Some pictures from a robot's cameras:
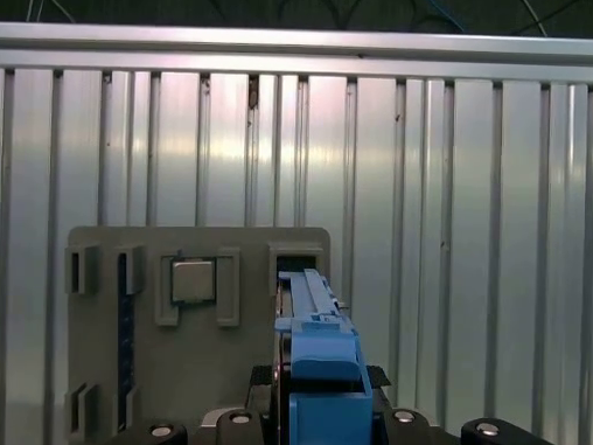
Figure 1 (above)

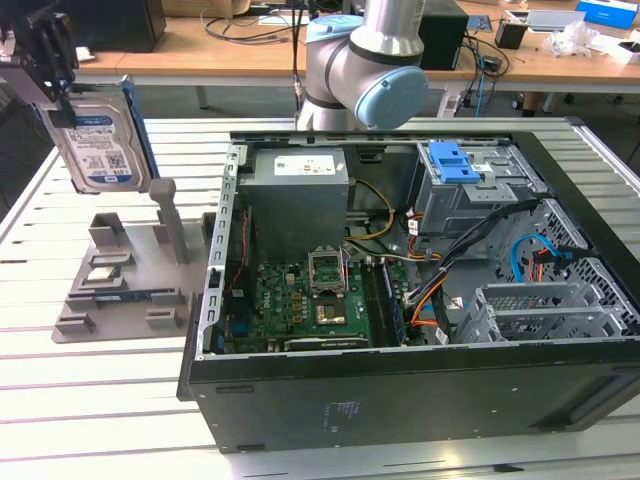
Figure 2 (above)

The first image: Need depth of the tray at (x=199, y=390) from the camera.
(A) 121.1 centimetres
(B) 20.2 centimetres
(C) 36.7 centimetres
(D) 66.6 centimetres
(C)
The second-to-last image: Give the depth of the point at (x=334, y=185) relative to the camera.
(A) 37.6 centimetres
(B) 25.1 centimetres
(A)
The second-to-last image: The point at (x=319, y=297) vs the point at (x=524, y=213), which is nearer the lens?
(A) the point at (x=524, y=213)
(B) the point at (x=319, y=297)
(B)
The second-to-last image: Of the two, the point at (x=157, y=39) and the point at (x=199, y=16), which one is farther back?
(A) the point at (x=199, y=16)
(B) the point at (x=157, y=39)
(A)
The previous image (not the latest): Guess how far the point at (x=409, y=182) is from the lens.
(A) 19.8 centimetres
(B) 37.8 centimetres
(B)
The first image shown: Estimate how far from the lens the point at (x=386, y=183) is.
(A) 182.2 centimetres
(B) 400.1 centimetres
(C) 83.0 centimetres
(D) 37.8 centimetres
(D)
